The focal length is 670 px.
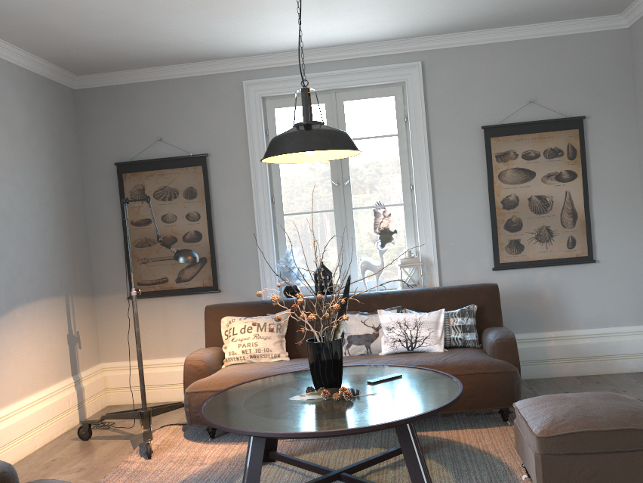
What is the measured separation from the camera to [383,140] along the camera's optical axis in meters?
5.40

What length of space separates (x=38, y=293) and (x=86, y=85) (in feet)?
6.05

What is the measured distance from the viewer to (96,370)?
550 cm

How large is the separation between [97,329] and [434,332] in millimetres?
2911

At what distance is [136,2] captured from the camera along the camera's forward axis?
401cm

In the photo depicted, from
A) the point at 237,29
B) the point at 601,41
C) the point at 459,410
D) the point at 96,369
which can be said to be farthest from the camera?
the point at 96,369

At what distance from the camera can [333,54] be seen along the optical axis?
17.6ft

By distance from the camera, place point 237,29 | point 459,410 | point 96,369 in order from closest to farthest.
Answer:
point 459,410 → point 237,29 → point 96,369

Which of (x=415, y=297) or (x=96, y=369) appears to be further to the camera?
(x=96, y=369)

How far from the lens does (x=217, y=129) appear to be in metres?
5.50

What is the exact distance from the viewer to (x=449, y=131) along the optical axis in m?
5.30

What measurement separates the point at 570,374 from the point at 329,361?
2.76 m

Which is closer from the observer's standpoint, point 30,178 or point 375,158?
point 30,178

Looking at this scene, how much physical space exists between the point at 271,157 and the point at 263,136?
208 cm

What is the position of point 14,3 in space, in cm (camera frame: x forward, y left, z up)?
(386, 175, 135)

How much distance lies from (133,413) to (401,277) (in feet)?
7.19

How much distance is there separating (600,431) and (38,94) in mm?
4425

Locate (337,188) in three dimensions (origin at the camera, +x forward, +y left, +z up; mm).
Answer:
(5447, -132, 429)

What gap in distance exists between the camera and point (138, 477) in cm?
372

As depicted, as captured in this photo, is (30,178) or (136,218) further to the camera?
(136,218)

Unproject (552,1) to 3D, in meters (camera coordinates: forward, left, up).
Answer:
(4.62, -1.60, 1.65)

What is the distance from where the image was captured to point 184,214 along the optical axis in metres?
5.51

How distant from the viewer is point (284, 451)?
397 cm
